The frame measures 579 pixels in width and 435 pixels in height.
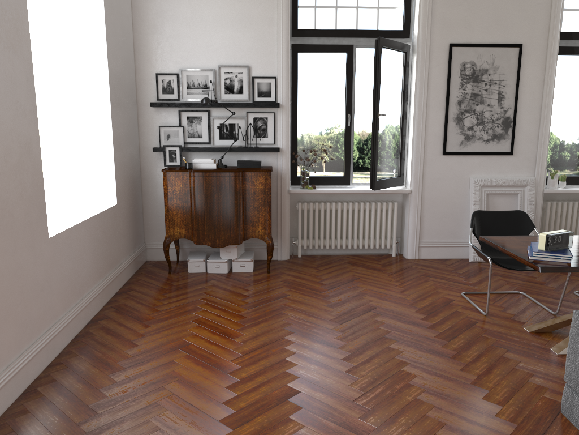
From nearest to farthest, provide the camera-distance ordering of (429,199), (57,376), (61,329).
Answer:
(57,376), (61,329), (429,199)

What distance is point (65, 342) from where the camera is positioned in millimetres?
3887

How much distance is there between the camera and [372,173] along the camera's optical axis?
6.00 m

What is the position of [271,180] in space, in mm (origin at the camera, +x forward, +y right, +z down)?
(5662, -208, -536)

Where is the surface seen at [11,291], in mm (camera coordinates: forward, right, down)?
(3110, -1724, 393)

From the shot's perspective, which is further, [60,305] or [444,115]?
[444,115]

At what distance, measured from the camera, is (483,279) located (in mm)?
5641

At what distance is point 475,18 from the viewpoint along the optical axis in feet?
19.6

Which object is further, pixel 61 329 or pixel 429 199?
pixel 429 199

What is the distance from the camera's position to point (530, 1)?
595 cm

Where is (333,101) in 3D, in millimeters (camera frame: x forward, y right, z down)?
(6372, 564, -1616)

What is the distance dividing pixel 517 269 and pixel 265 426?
2.84 meters

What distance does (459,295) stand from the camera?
5.10 meters

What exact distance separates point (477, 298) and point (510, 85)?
279 centimetres

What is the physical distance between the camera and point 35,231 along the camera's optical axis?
3.43m

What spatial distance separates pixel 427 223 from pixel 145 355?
13.3ft

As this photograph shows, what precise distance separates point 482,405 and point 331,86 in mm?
4394

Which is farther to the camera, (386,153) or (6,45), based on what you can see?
(386,153)

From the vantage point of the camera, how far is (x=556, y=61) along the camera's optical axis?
6.11 meters

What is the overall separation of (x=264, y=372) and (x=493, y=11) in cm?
507

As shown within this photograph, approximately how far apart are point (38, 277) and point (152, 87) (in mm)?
3236

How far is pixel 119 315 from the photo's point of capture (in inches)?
178

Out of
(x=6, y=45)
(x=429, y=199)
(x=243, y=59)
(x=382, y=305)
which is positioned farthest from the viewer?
(x=429, y=199)
